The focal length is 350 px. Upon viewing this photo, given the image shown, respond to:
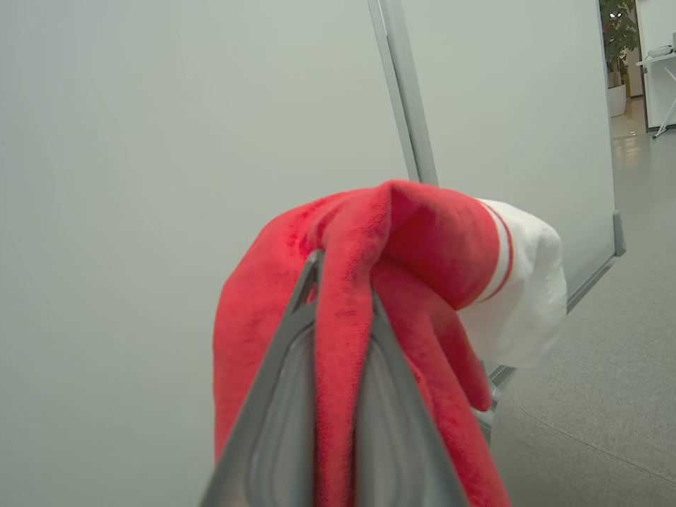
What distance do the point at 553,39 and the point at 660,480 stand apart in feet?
3.475

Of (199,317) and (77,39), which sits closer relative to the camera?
(77,39)

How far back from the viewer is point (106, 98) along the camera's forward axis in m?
0.387

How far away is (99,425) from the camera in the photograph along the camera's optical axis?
0.430 meters

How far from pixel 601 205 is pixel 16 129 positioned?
1.555m

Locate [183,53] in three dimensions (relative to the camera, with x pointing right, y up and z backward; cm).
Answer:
(-20.3, 26.5, -43.1)

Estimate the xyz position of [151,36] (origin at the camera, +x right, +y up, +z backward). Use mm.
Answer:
(-235, 273, -405)

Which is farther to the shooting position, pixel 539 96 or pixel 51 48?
pixel 539 96

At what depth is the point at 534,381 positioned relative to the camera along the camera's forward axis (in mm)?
539

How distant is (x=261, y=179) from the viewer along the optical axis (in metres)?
0.523

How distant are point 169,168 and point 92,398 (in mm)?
314

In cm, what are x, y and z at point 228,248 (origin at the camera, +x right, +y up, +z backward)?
(-16.2, 0.8, -50.4)

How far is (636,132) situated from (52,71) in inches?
188.95

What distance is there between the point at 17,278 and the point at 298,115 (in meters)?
0.434

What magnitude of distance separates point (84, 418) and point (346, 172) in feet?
1.749

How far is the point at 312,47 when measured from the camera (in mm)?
544

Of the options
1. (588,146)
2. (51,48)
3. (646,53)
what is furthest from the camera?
(646,53)

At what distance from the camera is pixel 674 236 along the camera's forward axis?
76.2 centimetres

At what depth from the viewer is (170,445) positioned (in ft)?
1.592

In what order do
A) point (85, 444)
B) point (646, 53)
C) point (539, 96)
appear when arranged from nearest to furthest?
1. point (85, 444)
2. point (539, 96)
3. point (646, 53)

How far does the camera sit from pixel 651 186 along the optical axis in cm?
225.1

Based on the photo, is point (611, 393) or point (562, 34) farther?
point (562, 34)

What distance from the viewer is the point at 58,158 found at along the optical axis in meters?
0.367
